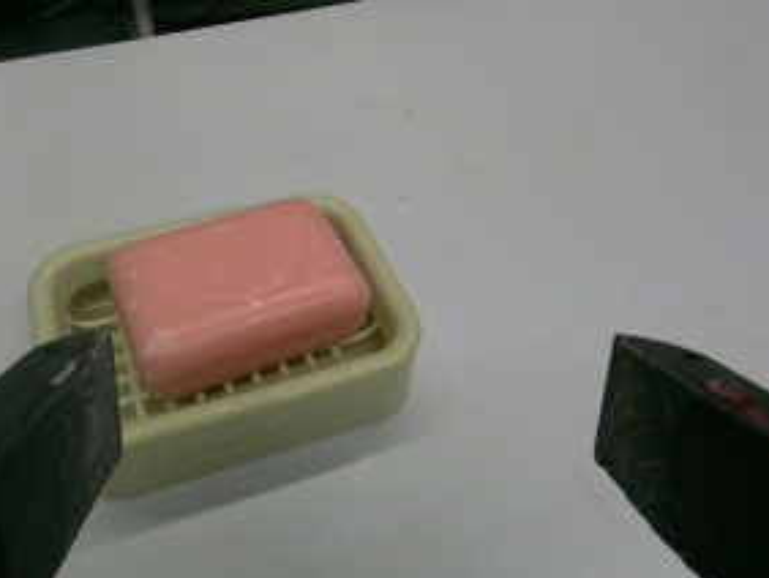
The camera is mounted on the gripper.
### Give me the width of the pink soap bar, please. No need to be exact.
about 2 inches

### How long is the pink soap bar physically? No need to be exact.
about 3 inches

